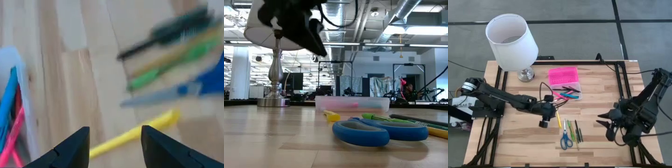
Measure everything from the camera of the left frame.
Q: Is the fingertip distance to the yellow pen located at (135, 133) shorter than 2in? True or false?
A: False.
